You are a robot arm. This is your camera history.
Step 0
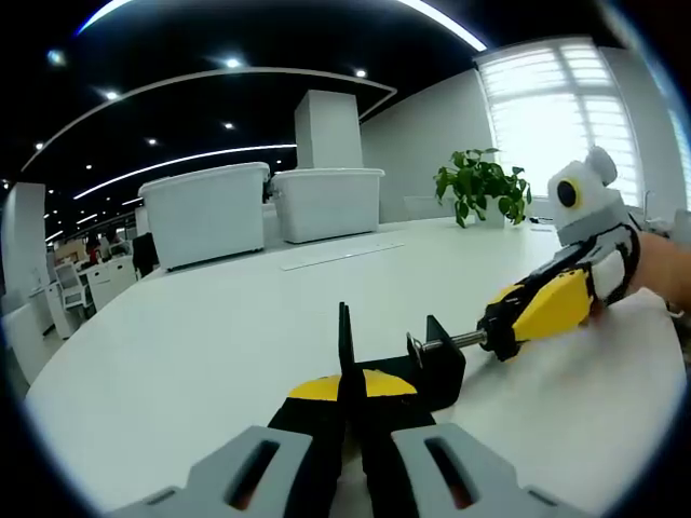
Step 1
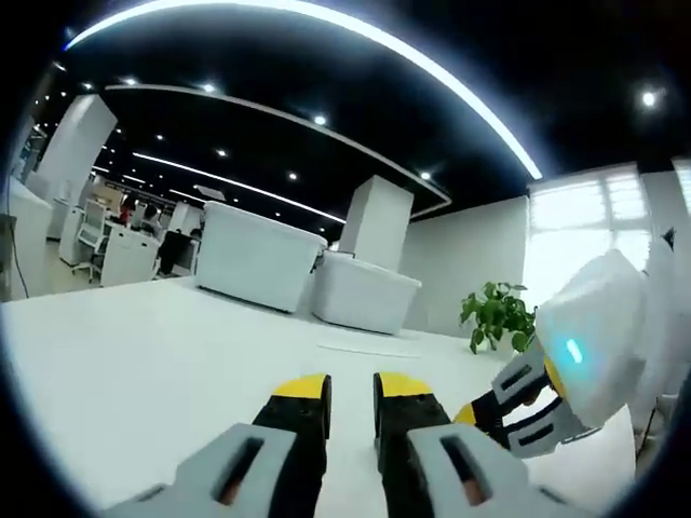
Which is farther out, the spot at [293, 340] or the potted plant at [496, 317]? My answer is the potted plant at [496, 317].
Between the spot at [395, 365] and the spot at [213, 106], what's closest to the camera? Should be the spot at [395, 365].
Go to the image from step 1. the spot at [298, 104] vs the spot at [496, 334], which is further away Farther: the spot at [298, 104]
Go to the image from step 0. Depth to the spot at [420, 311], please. Maybe 212 mm.
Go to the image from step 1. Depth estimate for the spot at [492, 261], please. It's about 2626 mm away.
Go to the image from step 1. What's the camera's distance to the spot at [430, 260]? That's 3852 mm.
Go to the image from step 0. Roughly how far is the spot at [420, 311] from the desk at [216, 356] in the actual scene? Estimated: 192 mm.
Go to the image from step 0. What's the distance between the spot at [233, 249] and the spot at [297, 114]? Somewhere around 3128 mm.
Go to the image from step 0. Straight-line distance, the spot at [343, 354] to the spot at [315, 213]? Somewhere around 695 mm.
